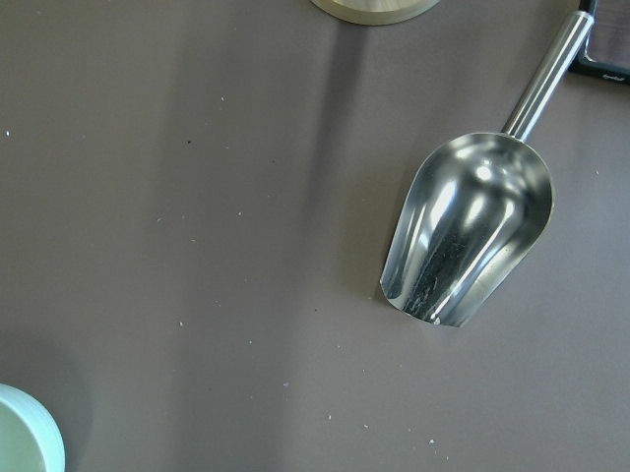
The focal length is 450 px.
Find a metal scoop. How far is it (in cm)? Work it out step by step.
Location: (477, 206)
Opposite edges: (461, 136), (551, 207)
Apparent span = √((551 - 461)² + (207 - 136)²) = 115 px
True span ≈ 7.9 cm
Distance from the camera = focal length · true span / apparent span = 450 · 7.9 / 115 = 30.9 cm
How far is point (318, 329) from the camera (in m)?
0.358
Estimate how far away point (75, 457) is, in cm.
36.2
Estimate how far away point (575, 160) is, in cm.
35.4
